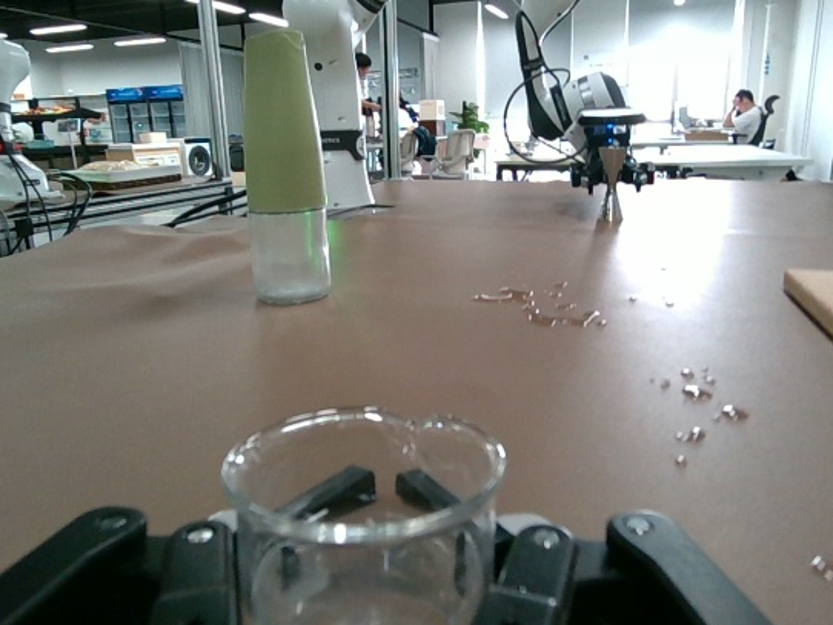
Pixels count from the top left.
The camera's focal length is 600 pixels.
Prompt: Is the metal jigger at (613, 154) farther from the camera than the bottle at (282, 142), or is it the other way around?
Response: The metal jigger, it's more distant.

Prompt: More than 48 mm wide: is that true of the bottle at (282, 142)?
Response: yes

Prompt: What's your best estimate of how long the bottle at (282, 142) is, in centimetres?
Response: About 23.3 cm.

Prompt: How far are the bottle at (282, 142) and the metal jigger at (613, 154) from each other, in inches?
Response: I get 24.5 in.

